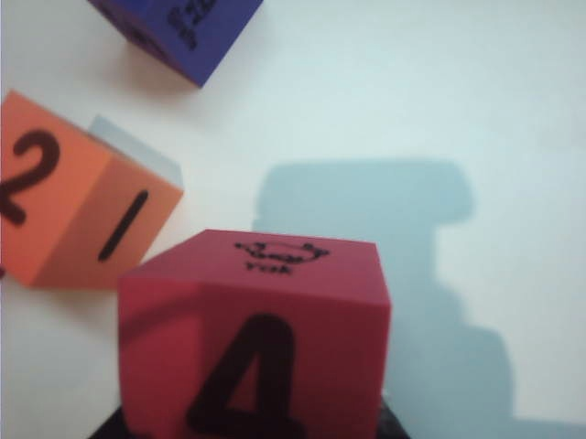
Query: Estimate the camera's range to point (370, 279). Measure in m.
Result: about 0.088 meters
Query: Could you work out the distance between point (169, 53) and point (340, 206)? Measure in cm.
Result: about 9.1 centimeters
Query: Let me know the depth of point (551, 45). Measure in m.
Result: about 0.165 meters
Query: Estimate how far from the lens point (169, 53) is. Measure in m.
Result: about 0.165 meters
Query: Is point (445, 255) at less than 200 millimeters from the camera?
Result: yes
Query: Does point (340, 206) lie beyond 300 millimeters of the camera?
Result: no
